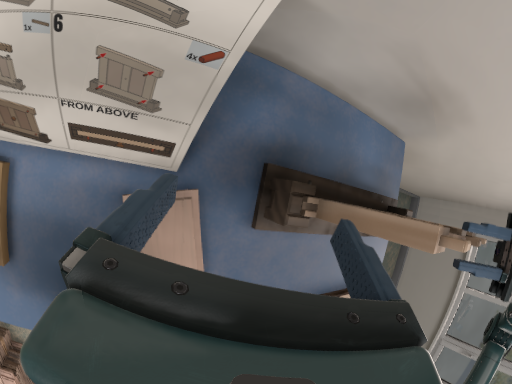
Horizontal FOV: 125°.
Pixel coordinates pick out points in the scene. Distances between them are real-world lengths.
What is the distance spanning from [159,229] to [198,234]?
54 mm

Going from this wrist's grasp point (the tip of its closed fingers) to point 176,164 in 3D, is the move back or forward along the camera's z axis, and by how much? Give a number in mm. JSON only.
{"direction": "forward", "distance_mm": 119}

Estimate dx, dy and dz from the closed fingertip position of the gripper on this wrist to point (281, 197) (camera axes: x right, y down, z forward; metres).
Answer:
(0.032, -0.005, 0.162)

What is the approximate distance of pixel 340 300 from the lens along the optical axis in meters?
0.065

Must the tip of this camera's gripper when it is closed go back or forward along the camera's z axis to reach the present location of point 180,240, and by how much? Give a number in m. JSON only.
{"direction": "forward", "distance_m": 0.139}

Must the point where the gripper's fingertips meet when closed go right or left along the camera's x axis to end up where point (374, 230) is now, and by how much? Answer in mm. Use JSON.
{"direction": "right", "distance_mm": 126}

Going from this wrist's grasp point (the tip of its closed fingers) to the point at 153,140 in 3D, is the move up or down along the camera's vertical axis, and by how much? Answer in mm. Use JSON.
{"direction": "up", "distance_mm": 66}

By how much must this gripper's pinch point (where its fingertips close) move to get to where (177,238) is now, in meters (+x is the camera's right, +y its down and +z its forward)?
(-0.104, 0.048, 0.137)

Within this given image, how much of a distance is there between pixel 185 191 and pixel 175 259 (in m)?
0.092

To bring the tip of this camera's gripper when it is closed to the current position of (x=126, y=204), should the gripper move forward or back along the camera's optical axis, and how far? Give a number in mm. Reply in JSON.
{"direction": "back", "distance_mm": 52}

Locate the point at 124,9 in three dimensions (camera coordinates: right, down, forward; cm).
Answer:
(-8.1, -11.2, 9.7)

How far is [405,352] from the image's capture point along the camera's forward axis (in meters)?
0.047

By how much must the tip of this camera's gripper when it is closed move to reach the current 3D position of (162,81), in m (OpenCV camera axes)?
(-0.074, -0.098, 0.006)

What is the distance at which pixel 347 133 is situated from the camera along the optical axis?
1.413ft

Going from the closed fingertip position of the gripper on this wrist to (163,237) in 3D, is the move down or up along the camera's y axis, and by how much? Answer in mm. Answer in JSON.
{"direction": "down", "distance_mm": 46}

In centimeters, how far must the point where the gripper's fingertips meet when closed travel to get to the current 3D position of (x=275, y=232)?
23.3

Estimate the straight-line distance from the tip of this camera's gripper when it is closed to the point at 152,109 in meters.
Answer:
0.130

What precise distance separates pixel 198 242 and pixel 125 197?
0.376 ft

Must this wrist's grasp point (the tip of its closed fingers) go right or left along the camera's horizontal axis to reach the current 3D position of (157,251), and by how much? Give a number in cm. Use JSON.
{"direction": "left", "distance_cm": 12.9}

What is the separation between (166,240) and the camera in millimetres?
282
